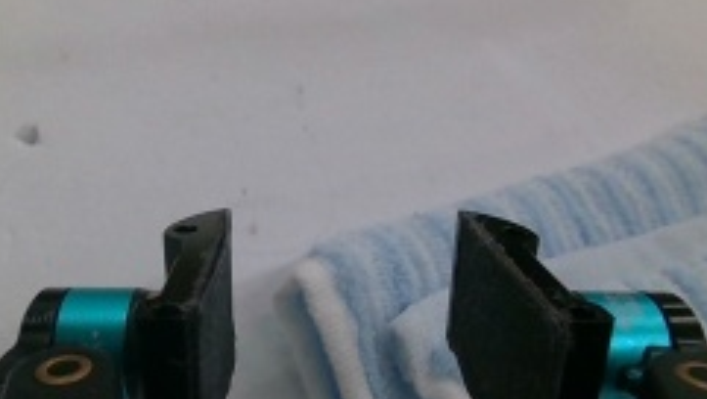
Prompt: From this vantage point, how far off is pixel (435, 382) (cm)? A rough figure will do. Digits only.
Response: 12

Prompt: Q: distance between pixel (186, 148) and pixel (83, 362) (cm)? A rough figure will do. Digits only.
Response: 11

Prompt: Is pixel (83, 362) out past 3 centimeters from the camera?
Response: yes

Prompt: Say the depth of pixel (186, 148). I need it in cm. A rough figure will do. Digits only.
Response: 17

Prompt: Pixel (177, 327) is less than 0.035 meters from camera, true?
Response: no

